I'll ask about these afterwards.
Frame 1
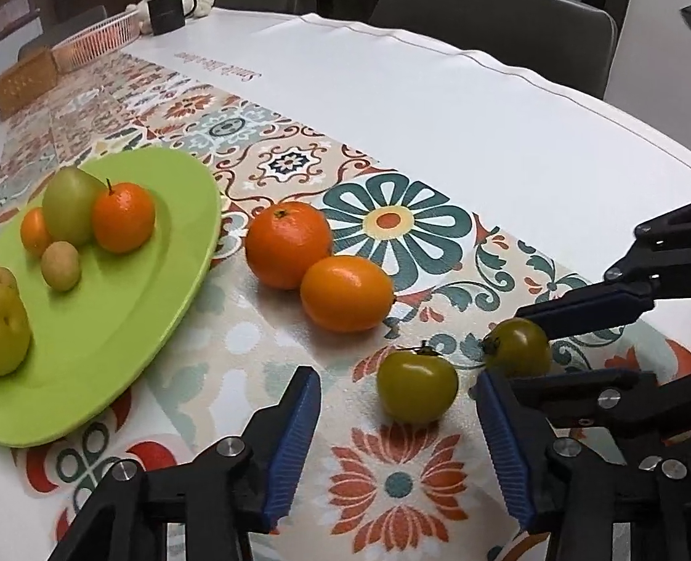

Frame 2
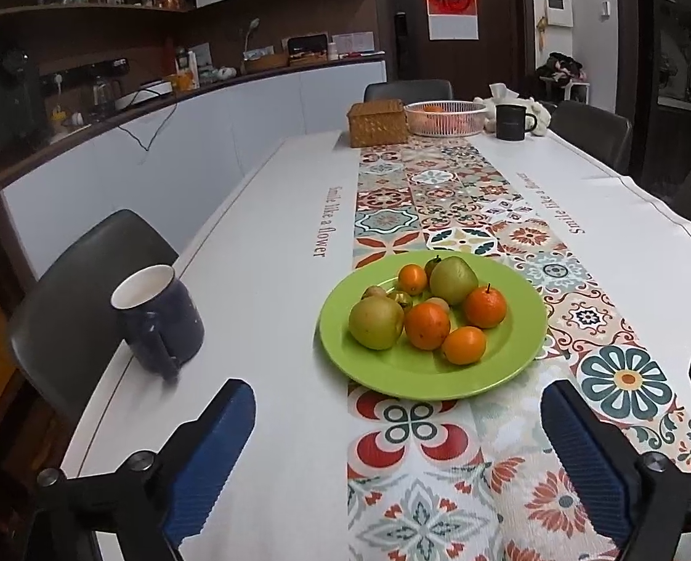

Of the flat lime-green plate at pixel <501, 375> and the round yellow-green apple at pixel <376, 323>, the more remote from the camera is the round yellow-green apple.
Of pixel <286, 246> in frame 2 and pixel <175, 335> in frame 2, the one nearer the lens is pixel <175, 335> in frame 2.
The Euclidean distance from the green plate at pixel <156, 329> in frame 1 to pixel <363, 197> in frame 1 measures 5 in.
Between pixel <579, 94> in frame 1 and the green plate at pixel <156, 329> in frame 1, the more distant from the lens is pixel <579, 94> in frame 1.
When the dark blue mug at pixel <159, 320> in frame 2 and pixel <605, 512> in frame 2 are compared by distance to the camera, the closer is pixel <605, 512> in frame 2.
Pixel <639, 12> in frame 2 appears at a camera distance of 44 in.
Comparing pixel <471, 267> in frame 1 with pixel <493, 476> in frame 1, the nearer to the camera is pixel <493, 476> in frame 1.
